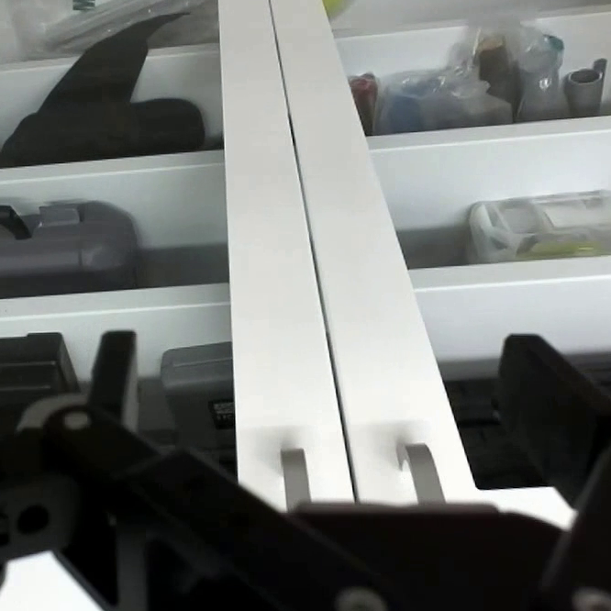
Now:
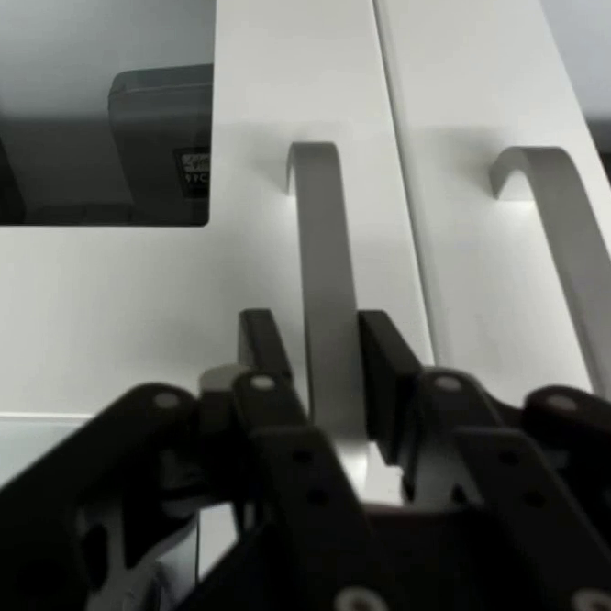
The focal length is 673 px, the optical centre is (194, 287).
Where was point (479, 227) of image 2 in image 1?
[391, 490]
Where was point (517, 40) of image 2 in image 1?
[413, 360]
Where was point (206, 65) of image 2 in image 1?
[227, 343]
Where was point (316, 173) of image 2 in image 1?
[293, 475]
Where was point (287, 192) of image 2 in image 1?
[280, 476]
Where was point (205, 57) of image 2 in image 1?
[226, 338]
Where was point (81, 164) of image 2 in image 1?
[140, 406]
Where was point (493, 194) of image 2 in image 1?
[399, 468]
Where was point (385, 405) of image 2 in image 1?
on the gripper
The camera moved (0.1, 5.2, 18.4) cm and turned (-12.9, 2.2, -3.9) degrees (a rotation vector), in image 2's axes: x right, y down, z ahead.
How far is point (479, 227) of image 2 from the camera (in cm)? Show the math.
Same point in image 1: (391, 490)
Lens distortion: small
With the camera's turn undone = (391, 490) rotated by (12.9, -2.2, 3.9) degrees = (347, 343)
Disparity in x = 347 − 479 = -132 px
Pixels from centre = 347 − 194 = 153 px
Depth = (focal length × move right − pixels from centre × move ahead) / disparity = (673 × 0.1 − 153 × 18.4) / (-132) = (67.3 − 2815.2) / (-132) = -2747.9 / (-132) = 20.8 cm
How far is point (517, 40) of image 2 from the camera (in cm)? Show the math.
Same point in image 1: (413, 360)
Lens distortion: small
With the camera's turn undone = (413, 360) rotated by (12.9, -2.2, 3.9) degrees = (384, 222)
Disparity in y = 222 − 40 = 182 px
Pixels from centre = 222 − 287 = -65 px
Depth = (focal length × move down − pixels from centre × move ahead) / disparity = (673 × 5.2 − (-65) × 18.4) / 182 = (3499.6 − (-1196)) / 182 = 4695.6 / 182 = 25.8 cm
